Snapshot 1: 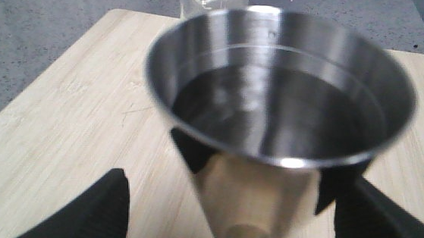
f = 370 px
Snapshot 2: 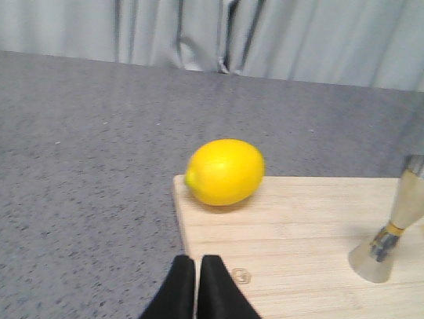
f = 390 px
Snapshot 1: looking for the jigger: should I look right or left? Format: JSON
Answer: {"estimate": "right"}
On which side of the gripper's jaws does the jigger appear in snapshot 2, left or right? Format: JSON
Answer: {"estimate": "right"}
